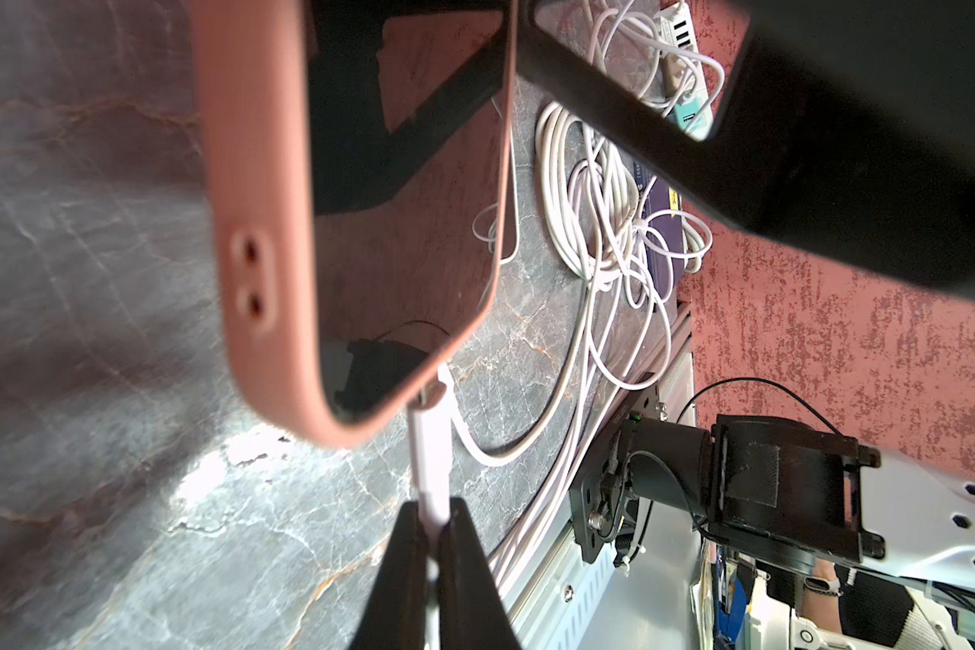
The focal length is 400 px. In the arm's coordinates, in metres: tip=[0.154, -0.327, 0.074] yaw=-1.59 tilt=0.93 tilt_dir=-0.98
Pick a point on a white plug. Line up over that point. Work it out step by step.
White plug: pixel (430, 461)
Where the gripper would land: (295, 448)
Error right in the picture ≈ -0.012 m (measured in the arm's xy plane; from this camera angle, the point appears right of the landing spot)
Error up in the picture ≈ 0.019 m (measured in the arm's xy plane; from this camera angle, the point appears below the landing spot)
Picture right, in the arm's axes = (cos(yaw), sin(yaw)) = (cos(-1.59), sin(-1.59)) = (-0.019, -1.000)
Picture up, in the arm's axes = (-sin(yaw), cos(yaw)) = (1.000, -0.019)
Move = error right × picture right + error up × picture up = -0.012 × (-0.019, -1.000) + 0.019 × (1.000, -0.019) = (0.019, 0.012) m
Target = tip + move = (0.154, -0.327) + (0.019, 0.012) = (0.173, -0.315) m
Distance to move = √(0.019² + 0.012²) = 0.022 m
Already lined up (within 0.02 m)? 0.022 ≥ 0.02, so no
